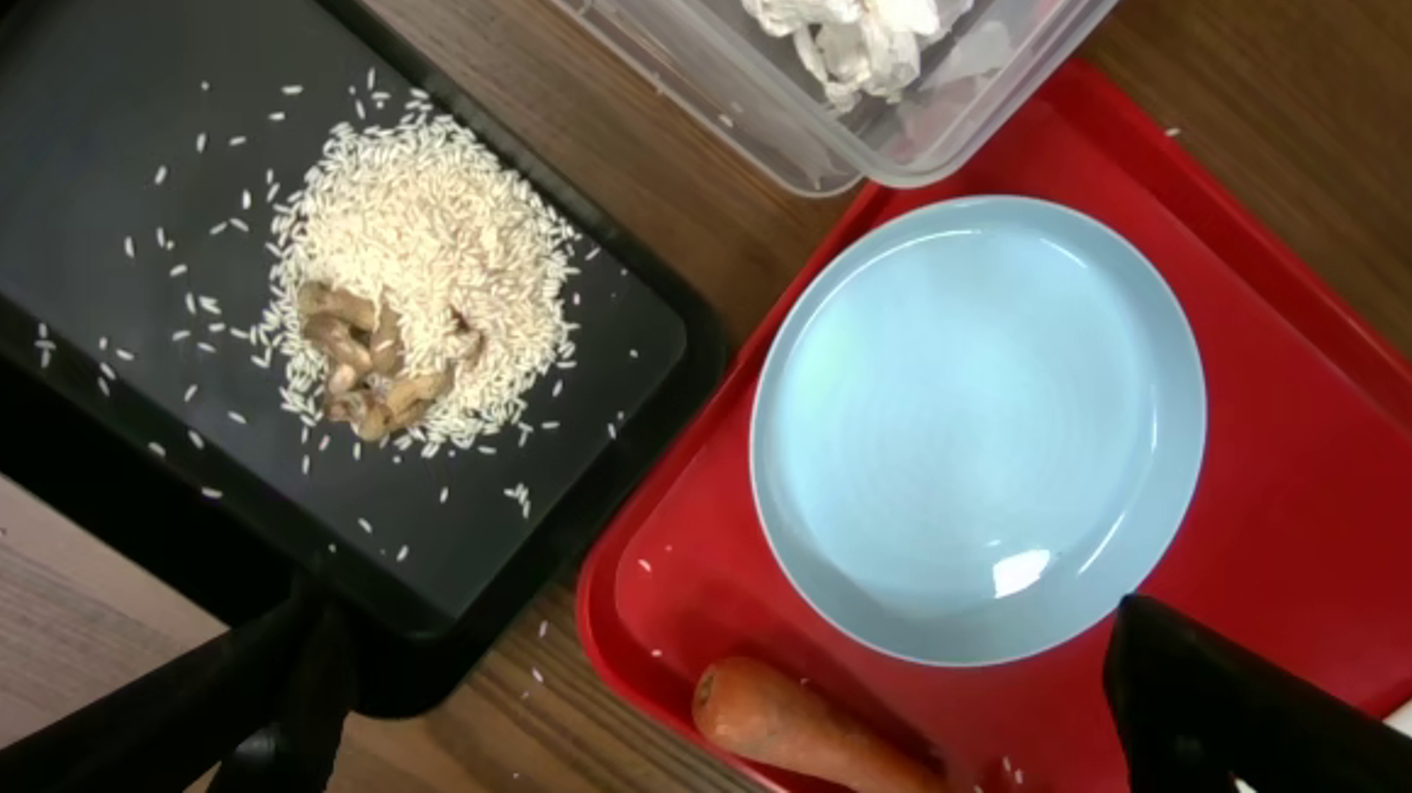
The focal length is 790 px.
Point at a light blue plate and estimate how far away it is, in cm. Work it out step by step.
Pixel: (979, 426)
Opposite edges: (977, 198), (977, 662)
Span in pixels = 662 - 198 = 464 px
Physical span ≈ 18.8 cm
Distance from the camera = focal length * physical span / span in pixels = 790 * 18.8 / 464 = 32.0 cm
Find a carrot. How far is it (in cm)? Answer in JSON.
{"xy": [763, 718], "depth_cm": 29.4}
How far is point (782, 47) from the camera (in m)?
0.291
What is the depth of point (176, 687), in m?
0.069
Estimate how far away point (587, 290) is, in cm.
29.8
